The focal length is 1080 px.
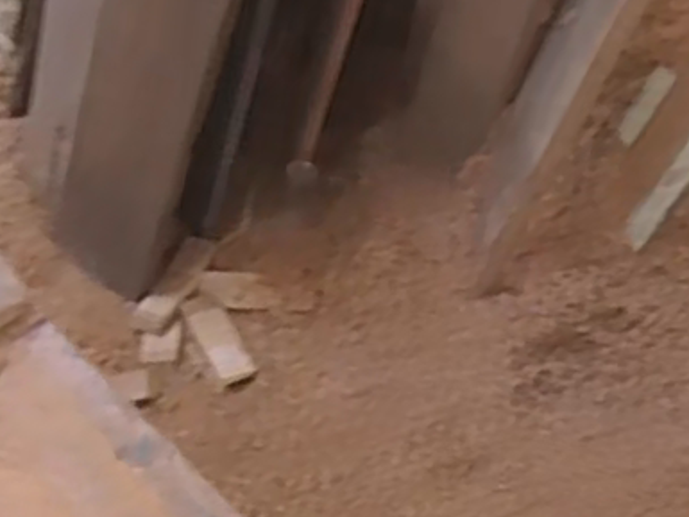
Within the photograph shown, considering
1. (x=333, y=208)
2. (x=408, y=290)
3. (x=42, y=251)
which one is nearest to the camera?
(x=408, y=290)

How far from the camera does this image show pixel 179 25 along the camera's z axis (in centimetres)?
123.1

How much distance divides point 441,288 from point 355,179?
0.741 feet

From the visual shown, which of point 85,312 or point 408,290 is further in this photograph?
point 85,312

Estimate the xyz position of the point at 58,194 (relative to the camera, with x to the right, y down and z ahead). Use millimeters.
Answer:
(-404, -90, 1577)

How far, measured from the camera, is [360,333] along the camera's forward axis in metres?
1.35

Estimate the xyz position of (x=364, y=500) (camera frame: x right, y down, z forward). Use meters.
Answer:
(0.023, 0.274, 1.222)

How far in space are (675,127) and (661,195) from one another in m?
0.07

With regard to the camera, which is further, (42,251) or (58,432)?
(42,251)

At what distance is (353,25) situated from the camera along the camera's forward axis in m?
1.30

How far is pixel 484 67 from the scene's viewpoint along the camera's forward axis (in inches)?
48.02

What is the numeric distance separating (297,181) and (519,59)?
0.39m

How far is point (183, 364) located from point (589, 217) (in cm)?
56.2

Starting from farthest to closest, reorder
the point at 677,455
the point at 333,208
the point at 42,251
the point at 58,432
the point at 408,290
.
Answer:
1. the point at 42,251
2. the point at 333,208
3. the point at 408,290
4. the point at 677,455
5. the point at 58,432

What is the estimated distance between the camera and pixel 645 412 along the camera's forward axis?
119.5 cm

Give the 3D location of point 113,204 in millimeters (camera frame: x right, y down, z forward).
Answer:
(-300, -69, 1448)

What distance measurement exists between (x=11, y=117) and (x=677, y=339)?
3.792 feet

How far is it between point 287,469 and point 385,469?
0.12 metres

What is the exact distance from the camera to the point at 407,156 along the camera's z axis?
136.7cm

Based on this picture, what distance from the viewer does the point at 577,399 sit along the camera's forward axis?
1.23 m

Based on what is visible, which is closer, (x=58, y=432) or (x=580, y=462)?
(x=58, y=432)

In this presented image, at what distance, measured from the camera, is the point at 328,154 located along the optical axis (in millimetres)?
1442

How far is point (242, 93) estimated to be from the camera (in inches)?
54.75
